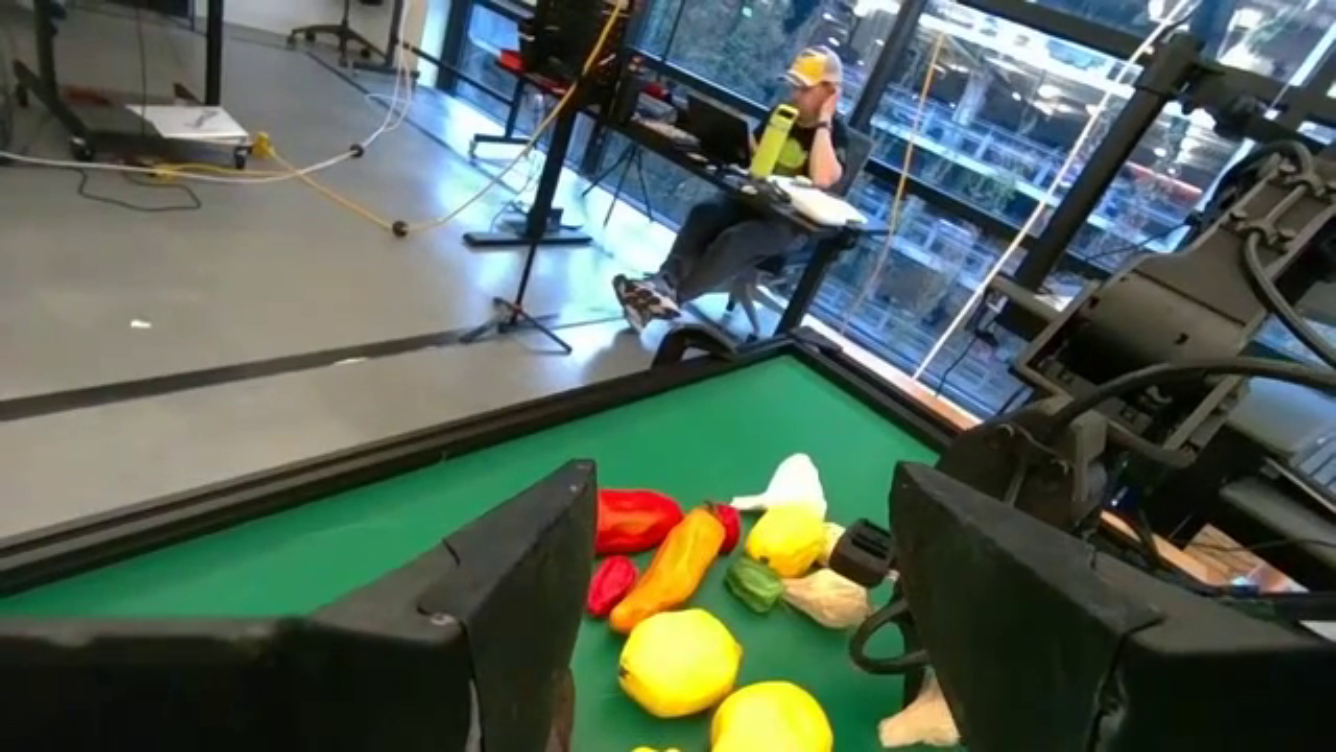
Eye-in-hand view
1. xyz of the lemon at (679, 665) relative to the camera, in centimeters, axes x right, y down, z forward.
0.3, 14.1, 33.5
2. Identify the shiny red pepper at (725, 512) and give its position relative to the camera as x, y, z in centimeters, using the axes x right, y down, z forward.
3.7, 9.3, 48.5
